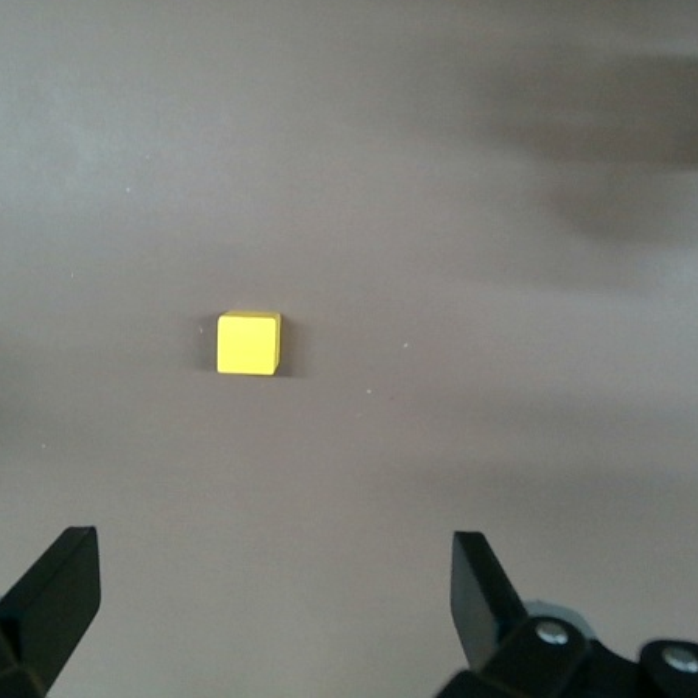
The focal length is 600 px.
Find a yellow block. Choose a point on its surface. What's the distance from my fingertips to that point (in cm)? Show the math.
Where the fingertips would meet: at (281, 546), depth ≈ 16.4 cm
Yellow block: at (247, 344), depth ≈ 50.9 cm
Forward = object depth - fingertip depth = 50.9 - 16.4 = 34.5 cm
Right of the fingertips ≈ -5.1 cm
Down from the fingertips ≈ -4.5 cm
Distance = sqrt(forward^2 + right^2 + down^2) = sqrt(34.5^2 + (-5.1)^2 + (-4.5)^2) = 35.2 cm
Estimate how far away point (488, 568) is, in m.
0.126
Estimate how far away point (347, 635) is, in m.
0.608
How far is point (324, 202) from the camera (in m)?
0.546
